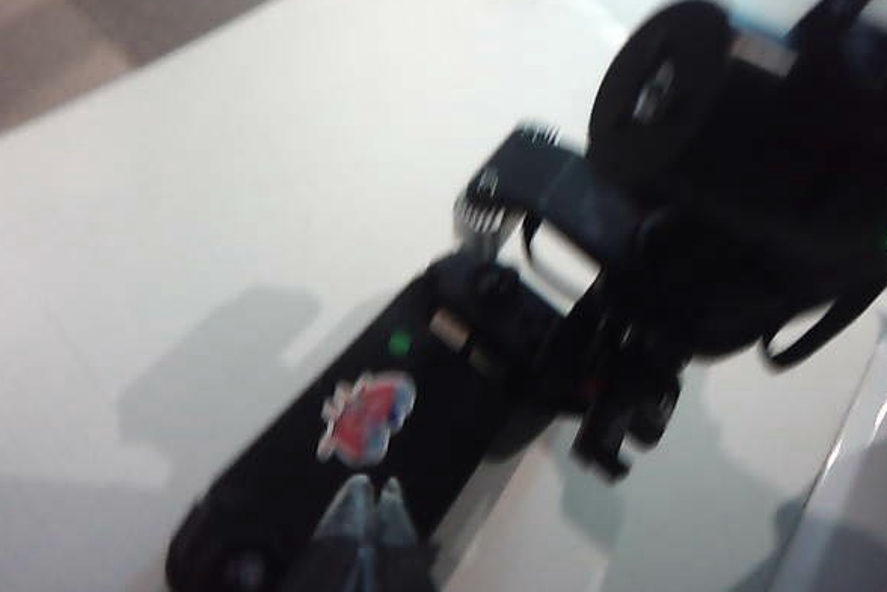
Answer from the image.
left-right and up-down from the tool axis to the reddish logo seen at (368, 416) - 2 centimetres to the left, then 14 centimetres down.
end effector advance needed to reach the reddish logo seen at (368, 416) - 17 centimetres.
